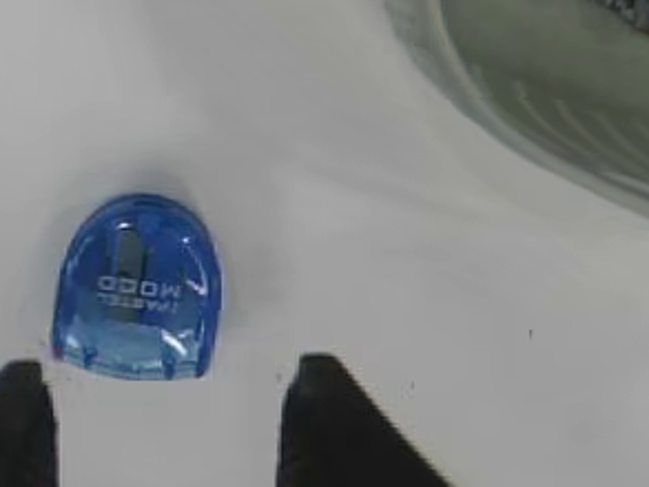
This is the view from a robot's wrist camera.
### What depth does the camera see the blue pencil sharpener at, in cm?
Approx. 23.7 centimetres

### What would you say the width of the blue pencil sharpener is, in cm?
Approx. 3.5 centimetres

